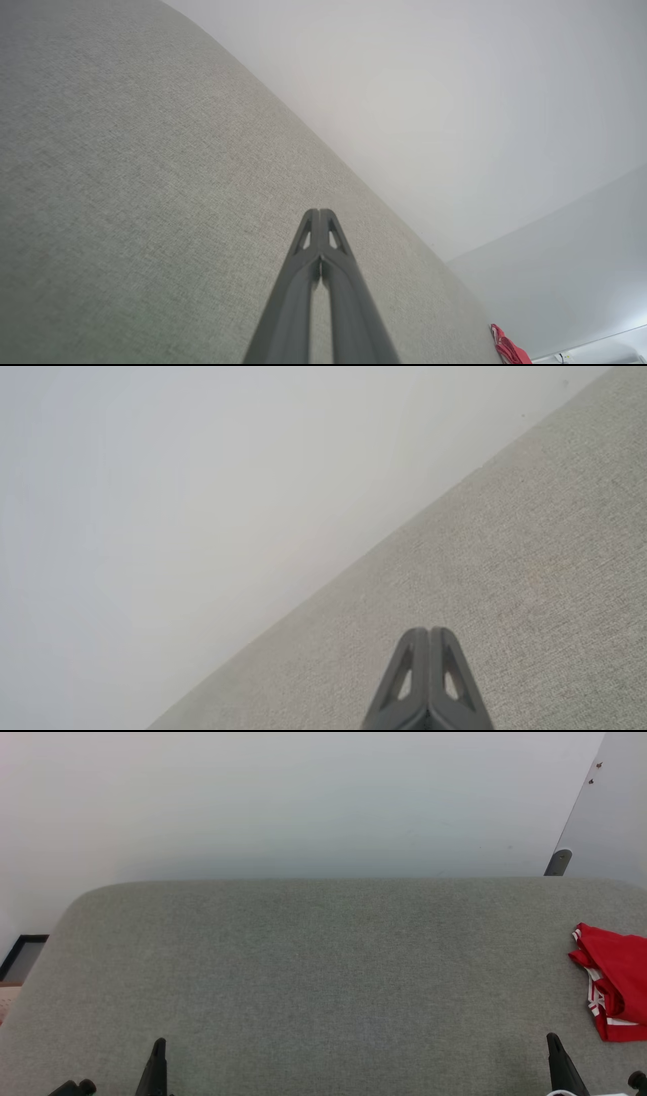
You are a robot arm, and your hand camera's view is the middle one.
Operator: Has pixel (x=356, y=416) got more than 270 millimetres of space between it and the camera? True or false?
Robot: true
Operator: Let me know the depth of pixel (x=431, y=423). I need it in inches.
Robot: 23.3 inches
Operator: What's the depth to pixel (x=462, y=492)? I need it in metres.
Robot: 0.392 metres
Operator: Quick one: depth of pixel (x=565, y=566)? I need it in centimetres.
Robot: 22.7 centimetres
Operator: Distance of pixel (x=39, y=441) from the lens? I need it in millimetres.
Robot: 662 millimetres
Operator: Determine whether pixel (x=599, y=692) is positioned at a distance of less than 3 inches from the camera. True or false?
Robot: false
